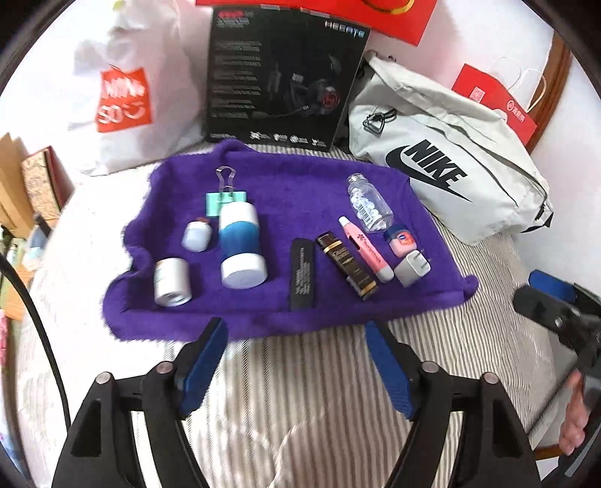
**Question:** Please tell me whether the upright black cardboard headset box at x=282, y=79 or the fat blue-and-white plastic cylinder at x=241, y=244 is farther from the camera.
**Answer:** the upright black cardboard headset box

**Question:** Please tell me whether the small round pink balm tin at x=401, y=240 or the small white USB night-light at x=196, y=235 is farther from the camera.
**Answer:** the small round pink balm tin

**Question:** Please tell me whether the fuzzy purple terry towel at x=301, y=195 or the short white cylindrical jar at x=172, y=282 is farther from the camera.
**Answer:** the fuzzy purple terry towel

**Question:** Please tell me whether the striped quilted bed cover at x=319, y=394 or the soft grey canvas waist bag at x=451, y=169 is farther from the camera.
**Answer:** the soft grey canvas waist bag

